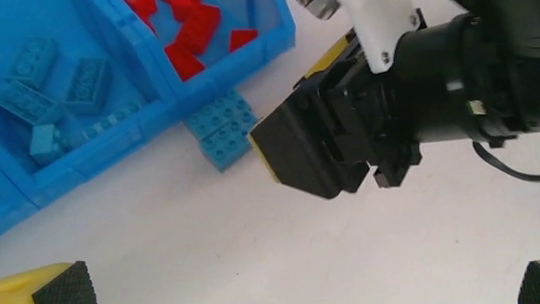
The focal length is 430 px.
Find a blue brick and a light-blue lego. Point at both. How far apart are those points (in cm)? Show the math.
Blue brick: at (89, 87), depth ≈ 46.4 cm
Light-blue lego: at (21, 100), depth ≈ 44.7 cm
Gap in the image plane ≈ 6.5 cm
Depth gap = 46.4 − 44.7 = 1.7 cm
Straight-line distance = √(gap in the image plane² + depth gap²) = √(6.5² + 1.7²) = 6.7 cm
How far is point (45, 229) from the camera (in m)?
0.399
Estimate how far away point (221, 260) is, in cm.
38.7
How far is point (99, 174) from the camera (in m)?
0.430
